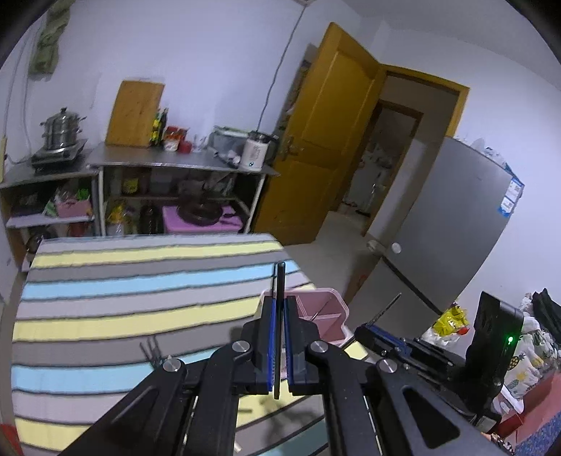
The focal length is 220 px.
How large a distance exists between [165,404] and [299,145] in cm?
165.6

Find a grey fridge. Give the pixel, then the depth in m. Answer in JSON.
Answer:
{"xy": [447, 227], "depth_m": 0.855}

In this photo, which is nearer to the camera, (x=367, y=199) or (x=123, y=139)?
(x=123, y=139)

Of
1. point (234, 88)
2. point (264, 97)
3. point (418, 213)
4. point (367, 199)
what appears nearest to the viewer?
point (418, 213)

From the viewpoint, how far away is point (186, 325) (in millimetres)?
370

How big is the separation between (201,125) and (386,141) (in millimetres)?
3106

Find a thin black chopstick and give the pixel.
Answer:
(281, 281)

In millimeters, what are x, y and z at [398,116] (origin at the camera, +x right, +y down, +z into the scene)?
(1806, -1762, 2774)

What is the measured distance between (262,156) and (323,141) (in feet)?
1.982

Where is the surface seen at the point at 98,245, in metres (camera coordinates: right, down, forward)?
(-0.474, 0.036, 0.437)

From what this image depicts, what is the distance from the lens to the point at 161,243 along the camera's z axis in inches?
21.36

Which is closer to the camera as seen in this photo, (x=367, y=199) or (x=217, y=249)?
(x=217, y=249)

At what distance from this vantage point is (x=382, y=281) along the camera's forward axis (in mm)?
1159

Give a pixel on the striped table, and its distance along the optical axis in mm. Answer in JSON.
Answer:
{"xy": [121, 281], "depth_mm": 387}

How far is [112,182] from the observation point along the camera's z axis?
1092mm

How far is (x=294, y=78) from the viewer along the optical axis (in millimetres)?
1556

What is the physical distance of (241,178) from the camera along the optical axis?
1770 millimetres

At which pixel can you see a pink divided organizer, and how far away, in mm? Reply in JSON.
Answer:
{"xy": [320, 291], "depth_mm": 387}

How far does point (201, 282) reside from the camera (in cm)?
48.3

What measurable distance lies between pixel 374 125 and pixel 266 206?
2.558 metres

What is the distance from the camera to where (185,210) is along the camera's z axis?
53.71 inches
